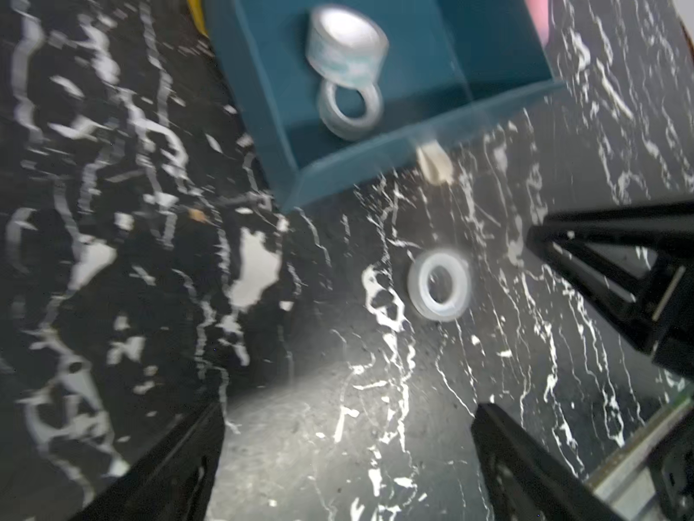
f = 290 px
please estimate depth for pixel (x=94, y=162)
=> 14.4cm
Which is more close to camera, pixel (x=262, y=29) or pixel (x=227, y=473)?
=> Pixel (x=227, y=473)
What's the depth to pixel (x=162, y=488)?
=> 7.1cm
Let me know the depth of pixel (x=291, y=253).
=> 17.2cm
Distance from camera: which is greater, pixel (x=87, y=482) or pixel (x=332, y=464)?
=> Pixel (x=332, y=464)
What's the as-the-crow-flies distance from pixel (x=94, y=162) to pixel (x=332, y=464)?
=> 19.3cm
